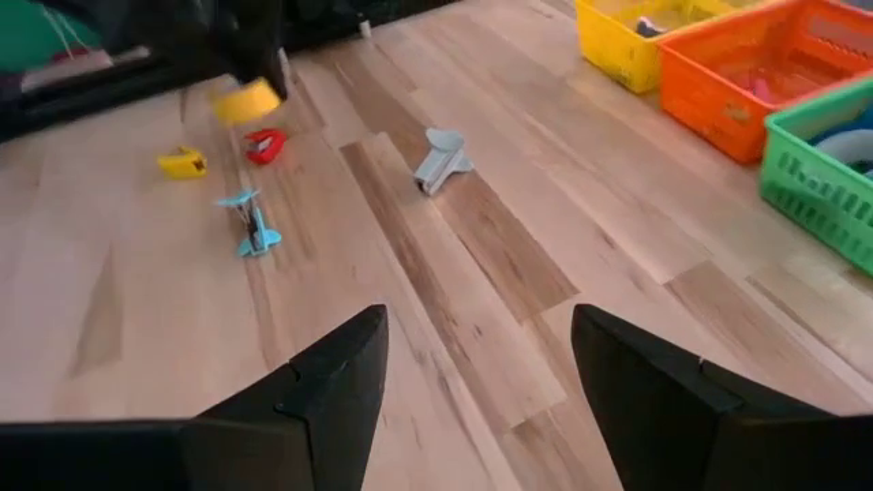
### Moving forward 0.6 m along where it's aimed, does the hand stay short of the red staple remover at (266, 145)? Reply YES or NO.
NO

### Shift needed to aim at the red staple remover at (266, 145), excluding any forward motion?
0.173 m left / 0.001 m up

